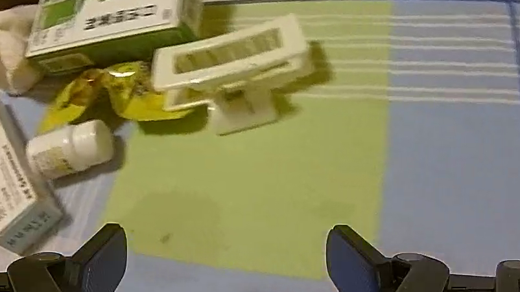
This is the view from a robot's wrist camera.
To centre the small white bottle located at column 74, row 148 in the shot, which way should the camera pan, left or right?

left

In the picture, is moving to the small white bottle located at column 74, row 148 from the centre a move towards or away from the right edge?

away from

